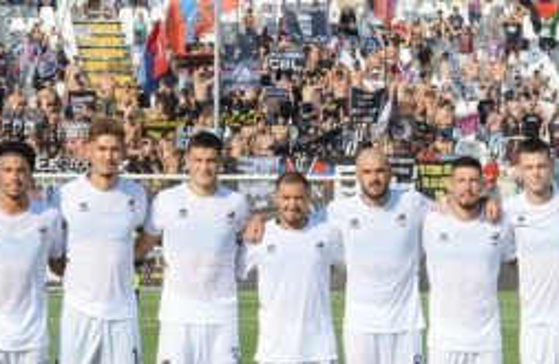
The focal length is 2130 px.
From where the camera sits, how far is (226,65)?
47.2 meters

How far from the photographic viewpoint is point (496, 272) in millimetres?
12949

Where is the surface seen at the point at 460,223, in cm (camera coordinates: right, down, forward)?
(110, 26, 1296)

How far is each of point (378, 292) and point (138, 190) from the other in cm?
158

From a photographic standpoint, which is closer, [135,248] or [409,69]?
[135,248]

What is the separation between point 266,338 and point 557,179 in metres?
34.1

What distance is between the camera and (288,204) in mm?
12963

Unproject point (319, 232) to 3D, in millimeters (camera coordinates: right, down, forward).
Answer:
(242, 309, 12945)

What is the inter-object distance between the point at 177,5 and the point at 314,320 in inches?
1035

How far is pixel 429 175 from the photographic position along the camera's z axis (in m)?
39.1

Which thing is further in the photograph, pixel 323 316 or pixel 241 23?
pixel 241 23

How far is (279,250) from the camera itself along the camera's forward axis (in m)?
12.9

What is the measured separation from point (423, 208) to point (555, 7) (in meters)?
39.6

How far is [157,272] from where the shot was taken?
121 ft

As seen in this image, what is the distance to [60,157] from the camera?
41.3 metres

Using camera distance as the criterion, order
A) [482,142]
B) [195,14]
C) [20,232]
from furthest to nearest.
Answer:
[482,142] > [195,14] > [20,232]

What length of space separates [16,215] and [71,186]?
0.44m

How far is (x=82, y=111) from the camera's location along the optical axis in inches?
1727

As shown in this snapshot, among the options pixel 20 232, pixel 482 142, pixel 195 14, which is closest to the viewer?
pixel 20 232

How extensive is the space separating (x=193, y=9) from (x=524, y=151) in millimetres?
26414

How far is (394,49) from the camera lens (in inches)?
1970

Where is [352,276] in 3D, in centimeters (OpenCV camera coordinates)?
(45, 58, 1299)

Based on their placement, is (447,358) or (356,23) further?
(356,23)
